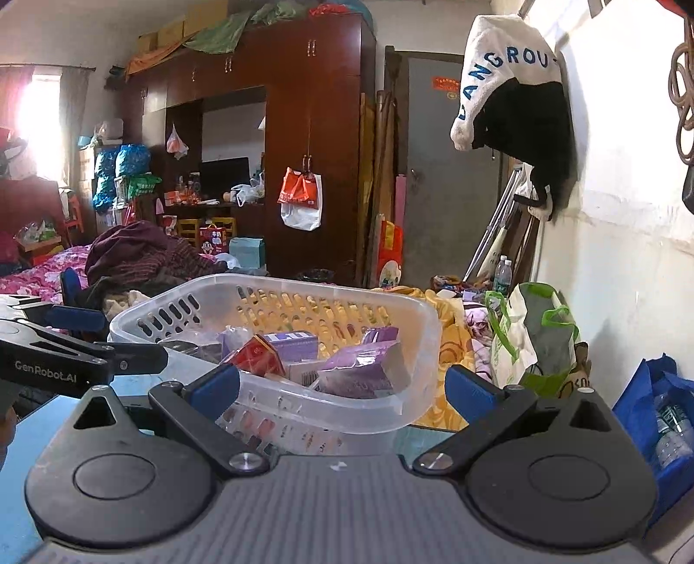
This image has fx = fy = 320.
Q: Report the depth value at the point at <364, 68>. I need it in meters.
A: Approximately 2.08 metres.
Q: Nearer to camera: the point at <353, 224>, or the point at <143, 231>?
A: Closer: the point at <143, 231>
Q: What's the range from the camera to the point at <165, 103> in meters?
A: Looks like 2.48 metres.
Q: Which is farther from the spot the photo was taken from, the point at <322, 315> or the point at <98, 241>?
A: The point at <98, 241>, by depth.
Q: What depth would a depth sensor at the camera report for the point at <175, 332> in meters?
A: Somewhere near 0.33 metres.
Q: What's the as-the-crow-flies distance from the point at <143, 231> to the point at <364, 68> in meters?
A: 1.97 metres
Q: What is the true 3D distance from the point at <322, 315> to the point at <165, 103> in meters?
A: That's roughly 3.35 metres.
